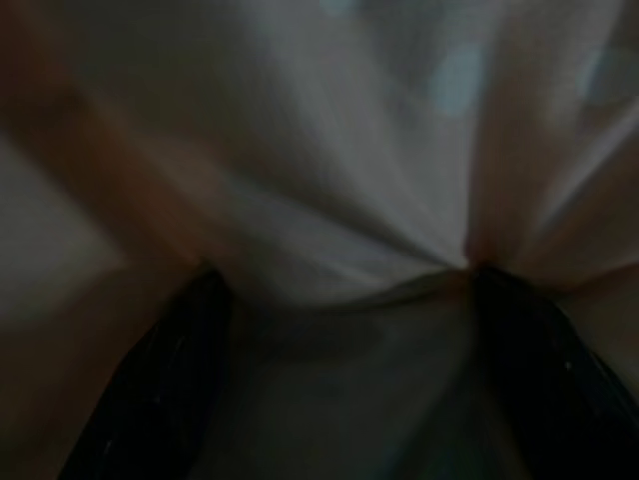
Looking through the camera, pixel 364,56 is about 63 mm away.
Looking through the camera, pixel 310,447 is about 79 mm away.
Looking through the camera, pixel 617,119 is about 75 mm away.
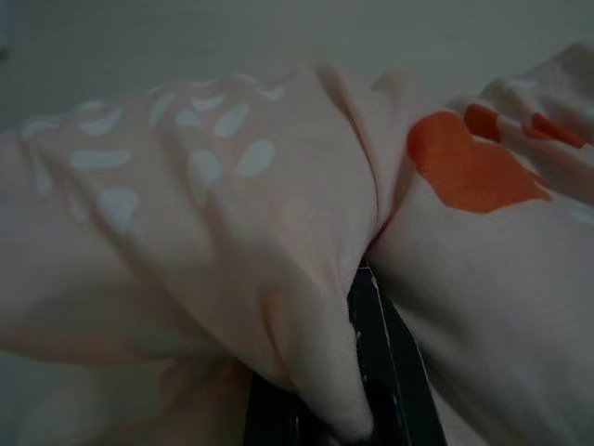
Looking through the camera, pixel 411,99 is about 119 mm away.
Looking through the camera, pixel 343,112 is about 112 mm away.
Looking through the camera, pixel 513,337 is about 73 mm away.
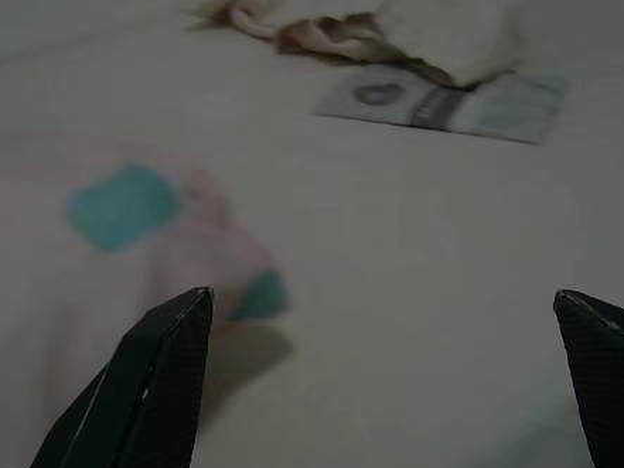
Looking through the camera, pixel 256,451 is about 276 mm away.
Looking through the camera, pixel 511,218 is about 403 mm away.
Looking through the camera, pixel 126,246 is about 244 mm away.
